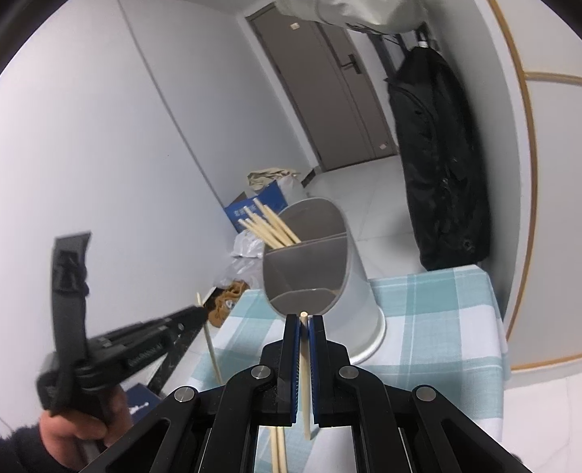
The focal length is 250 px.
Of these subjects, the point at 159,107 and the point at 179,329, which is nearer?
the point at 179,329

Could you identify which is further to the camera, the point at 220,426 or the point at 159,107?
the point at 159,107

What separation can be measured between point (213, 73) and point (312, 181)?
1.473 meters

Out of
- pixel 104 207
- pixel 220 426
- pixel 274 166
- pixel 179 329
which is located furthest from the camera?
pixel 274 166

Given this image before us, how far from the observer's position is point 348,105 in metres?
2.158

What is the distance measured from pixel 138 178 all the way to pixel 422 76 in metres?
1.242

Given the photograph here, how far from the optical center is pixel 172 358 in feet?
3.378

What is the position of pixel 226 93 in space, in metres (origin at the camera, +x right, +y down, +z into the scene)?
(-0.515, -1.137, 1.688)

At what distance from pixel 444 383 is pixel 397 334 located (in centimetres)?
9.4

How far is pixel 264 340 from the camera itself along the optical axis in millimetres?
372

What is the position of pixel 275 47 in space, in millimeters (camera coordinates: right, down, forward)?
(-194, -1966, 2031)

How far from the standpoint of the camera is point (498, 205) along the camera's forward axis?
0.940 feet

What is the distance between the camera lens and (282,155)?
2.224 metres

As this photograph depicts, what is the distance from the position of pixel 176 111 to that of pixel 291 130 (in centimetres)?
137.1

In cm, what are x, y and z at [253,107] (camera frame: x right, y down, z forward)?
(-33.7, -112.8, 195.4)

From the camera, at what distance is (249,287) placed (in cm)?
118.7

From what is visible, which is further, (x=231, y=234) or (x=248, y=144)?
(x=248, y=144)

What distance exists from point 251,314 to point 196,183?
1.153 m

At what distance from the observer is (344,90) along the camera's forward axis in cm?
208.2

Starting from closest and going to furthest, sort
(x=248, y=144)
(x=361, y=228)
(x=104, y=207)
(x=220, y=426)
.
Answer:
(x=220, y=426)
(x=104, y=207)
(x=361, y=228)
(x=248, y=144)

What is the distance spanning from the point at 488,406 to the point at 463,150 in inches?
13.88

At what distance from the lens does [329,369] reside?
78mm

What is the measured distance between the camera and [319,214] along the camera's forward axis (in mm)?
282
